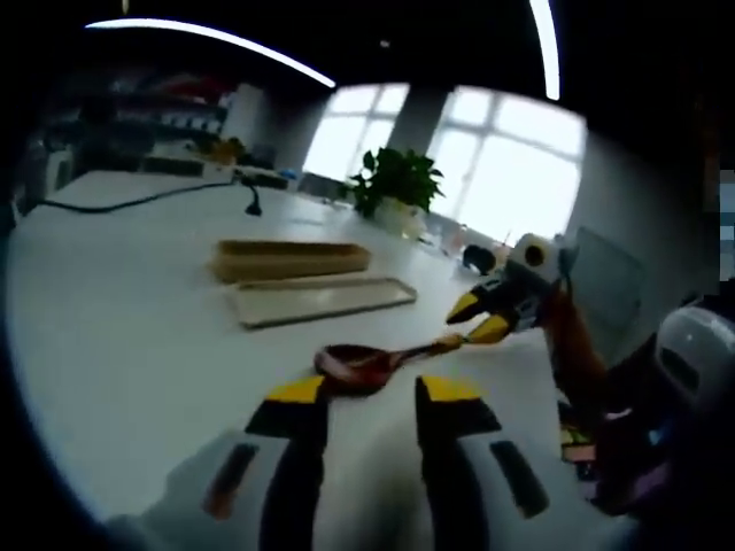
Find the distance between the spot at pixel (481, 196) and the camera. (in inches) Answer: 87.7 in
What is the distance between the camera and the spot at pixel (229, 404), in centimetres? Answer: 9.2 cm
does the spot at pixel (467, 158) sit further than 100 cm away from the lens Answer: yes
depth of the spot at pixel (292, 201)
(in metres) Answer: 0.844 m
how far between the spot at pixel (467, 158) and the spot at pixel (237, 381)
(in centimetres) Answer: 276.5 cm
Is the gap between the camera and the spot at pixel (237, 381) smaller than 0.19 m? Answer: yes
